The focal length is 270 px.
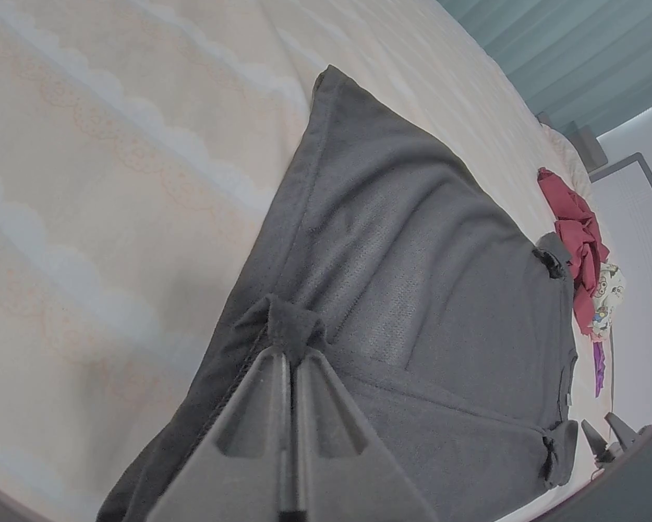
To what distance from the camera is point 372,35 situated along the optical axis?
26.8 cm

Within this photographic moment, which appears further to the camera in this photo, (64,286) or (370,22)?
(370,22)

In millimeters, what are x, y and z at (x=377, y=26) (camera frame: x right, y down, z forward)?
(83, -318, 289)

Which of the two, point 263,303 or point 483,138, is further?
point 483,138

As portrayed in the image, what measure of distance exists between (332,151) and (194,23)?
137 millimetres

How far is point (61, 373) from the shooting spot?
0.227 feet

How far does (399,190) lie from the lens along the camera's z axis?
184 mm

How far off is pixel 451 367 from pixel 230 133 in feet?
0.69

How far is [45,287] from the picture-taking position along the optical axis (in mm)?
70

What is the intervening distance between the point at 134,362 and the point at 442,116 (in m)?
0.38

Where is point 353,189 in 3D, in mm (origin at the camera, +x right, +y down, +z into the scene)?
(17, -42, 160)

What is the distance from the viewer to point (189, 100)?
11.8cm

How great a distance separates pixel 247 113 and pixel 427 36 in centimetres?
52.1

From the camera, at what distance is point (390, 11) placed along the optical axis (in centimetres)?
35.4

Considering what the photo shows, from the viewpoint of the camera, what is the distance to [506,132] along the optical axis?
0.50 metres

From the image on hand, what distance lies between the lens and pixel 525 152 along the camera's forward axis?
56.4cm

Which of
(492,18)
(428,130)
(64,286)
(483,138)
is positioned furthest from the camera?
(492,18)

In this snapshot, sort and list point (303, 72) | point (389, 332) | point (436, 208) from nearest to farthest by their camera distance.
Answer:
point (389, 332) → point (303, 72) → point (436, 208)

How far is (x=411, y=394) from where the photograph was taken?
143 millimetres

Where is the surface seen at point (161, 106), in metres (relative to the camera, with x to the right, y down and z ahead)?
(-0.084, -0.078, 0.109)

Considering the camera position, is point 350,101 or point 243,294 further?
point 350,101

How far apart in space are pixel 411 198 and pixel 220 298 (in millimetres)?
146

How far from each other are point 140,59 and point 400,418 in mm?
247
